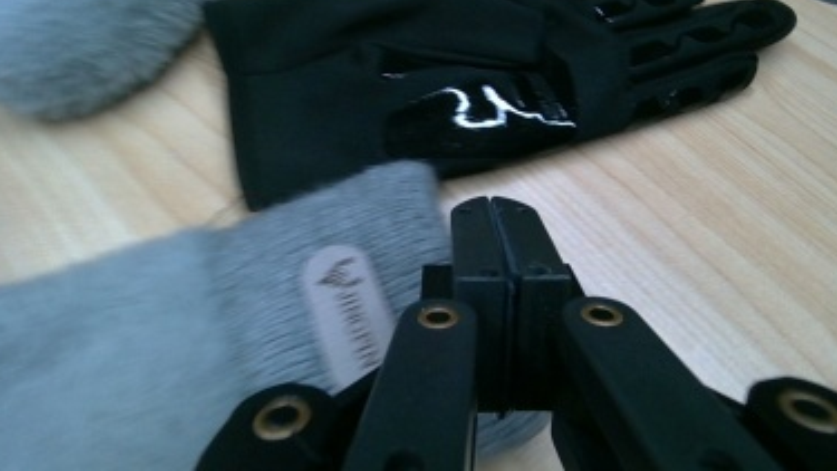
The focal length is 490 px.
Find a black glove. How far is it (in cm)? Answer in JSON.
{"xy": [467, 81], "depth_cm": 16.7}
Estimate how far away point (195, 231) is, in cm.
15.1
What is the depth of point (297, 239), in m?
0.14
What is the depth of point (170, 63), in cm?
18.9
